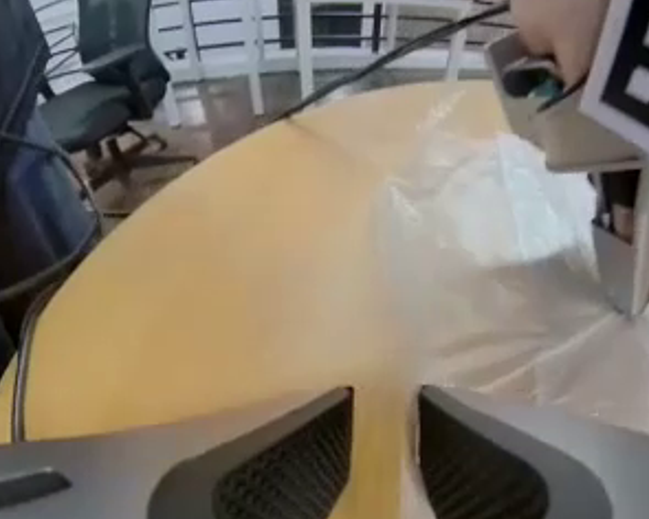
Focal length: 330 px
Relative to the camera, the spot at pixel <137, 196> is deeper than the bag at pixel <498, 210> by 1188 millimetres.
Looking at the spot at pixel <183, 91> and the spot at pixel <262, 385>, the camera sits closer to the spot at pixel <262, 385>.
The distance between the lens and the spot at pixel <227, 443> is 75 millimetres.
